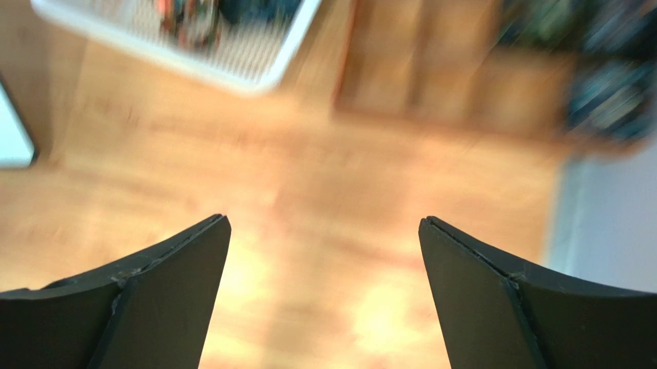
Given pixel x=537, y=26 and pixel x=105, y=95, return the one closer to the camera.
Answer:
Pixel x=537, y=26
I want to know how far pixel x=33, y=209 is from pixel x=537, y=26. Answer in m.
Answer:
0.745 m
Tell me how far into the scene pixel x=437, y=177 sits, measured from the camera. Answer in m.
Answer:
0.425 m
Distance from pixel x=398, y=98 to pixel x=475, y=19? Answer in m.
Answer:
0.148 m
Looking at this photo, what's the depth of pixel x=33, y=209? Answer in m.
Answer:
0.490 m
